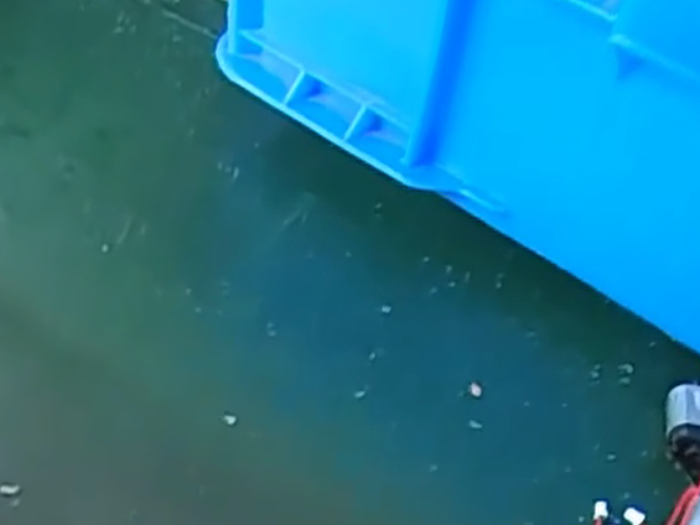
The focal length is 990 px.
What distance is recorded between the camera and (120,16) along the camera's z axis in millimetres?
431

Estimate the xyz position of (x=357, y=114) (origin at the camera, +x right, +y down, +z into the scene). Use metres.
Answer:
(0.003, -0.051, 0.341)

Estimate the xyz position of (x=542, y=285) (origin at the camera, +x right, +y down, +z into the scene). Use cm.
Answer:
(6.7, 0.8, 34.2)

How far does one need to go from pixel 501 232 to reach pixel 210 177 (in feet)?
0.379

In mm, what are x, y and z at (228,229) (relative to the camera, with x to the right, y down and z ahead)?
(-44, -12, 362)

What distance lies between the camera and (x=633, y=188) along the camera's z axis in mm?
296

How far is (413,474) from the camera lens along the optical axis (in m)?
0.307

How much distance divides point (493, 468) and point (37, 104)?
234mm

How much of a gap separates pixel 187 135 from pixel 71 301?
0.293 ft

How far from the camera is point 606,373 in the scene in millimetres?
328

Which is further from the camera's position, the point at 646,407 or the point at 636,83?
the point at 646,407

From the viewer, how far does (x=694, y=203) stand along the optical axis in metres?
0.276

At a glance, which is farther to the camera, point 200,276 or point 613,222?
point 200,276

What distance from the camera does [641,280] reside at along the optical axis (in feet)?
1.029

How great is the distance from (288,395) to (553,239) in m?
0.102

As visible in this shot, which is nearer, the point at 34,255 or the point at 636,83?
the point at 636,83

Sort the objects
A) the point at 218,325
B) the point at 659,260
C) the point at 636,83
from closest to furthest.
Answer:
the point at 636,83 < the point at 659,260 < the point at 218,325

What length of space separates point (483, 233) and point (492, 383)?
58mm

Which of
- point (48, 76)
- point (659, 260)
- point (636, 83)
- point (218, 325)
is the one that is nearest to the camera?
point (636, 83)

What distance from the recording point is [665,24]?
0.234m

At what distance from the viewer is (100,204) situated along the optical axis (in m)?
0.370

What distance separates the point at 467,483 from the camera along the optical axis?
305 millimetres

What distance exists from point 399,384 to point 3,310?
0.137 metres
